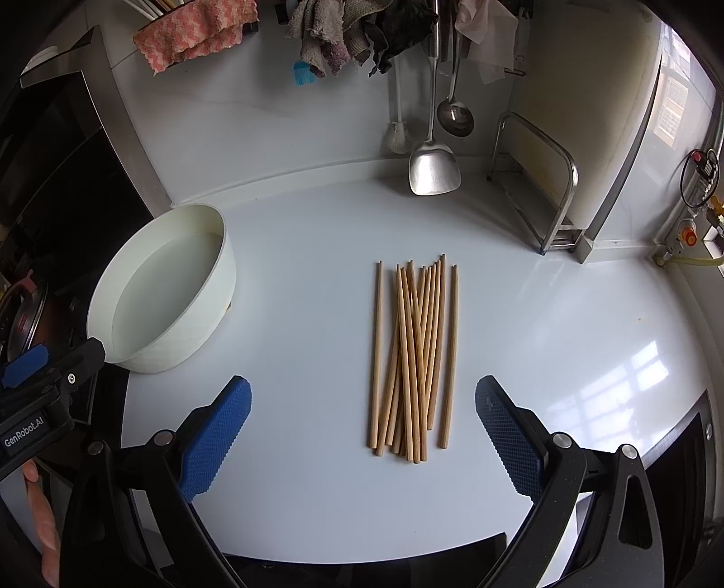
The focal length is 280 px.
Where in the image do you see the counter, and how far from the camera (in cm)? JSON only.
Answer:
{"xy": [543, 339], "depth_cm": 29.5}

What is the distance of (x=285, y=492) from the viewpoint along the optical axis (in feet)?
0.749

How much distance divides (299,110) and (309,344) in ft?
1.244

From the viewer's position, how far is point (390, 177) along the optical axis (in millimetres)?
493

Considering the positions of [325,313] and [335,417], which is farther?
[325,313]

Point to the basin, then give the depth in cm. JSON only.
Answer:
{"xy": [217, 272], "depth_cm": 29.4}

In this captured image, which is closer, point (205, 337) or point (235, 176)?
point (205, 337)

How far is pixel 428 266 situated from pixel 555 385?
0.226 meters

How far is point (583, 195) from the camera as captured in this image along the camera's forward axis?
0.270 metres

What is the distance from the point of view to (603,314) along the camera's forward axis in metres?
0.303

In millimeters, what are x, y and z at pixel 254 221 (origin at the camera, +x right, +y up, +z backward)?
(-195, 154, -453)

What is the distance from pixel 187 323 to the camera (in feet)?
0.876

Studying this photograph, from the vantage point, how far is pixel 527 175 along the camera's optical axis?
44.3 centimetres

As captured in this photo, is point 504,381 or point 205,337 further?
point 205,337

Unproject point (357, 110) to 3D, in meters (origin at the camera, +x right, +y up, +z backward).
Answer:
(-0.010, 0.334, -0.386)

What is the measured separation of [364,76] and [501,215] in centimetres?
32.9

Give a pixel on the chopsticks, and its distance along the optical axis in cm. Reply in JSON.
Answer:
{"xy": [414, 358], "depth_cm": 28.9}

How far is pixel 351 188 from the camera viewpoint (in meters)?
0.480

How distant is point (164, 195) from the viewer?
1.412ft

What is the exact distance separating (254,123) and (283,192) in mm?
154
